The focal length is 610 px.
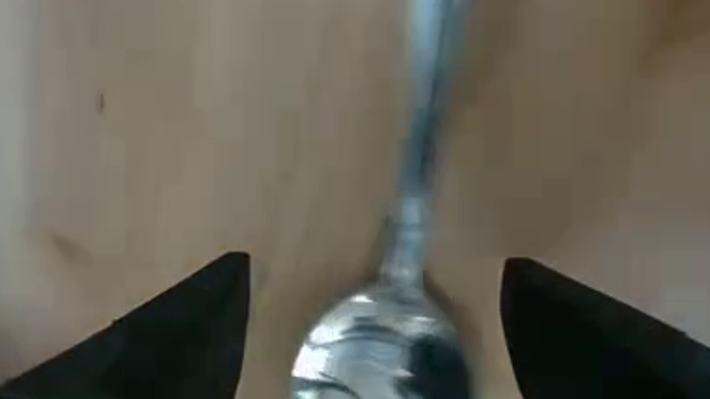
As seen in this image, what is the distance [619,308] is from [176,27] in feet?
0.309

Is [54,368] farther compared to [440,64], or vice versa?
[440,64]

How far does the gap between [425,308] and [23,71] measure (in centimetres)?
10.5

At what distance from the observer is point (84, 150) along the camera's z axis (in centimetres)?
13.8

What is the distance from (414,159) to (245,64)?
0.128 feet

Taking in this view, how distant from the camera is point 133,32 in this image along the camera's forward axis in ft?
0.401

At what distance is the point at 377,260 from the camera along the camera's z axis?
0.434ft

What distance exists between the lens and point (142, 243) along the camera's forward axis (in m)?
0.146

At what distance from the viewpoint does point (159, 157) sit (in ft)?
0.439

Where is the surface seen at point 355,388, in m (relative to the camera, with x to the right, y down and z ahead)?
(0.000, 0.043, 0.138)

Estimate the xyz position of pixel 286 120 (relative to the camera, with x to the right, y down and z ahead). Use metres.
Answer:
(-0.014, -0.016, 0.123)

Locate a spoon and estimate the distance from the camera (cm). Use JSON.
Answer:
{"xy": [382, 386], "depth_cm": 13.7}

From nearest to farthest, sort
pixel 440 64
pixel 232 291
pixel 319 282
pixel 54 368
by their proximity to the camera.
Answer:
pixel 54 368 < pixel 232 291 < pixel 440 64 < pixel 319 282

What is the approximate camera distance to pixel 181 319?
75 millimetres

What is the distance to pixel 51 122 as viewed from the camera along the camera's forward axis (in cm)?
13.7

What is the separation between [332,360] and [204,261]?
1.51 inches

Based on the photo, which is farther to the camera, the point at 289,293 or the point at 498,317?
the point at 289,293

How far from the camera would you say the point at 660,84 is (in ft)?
0.343
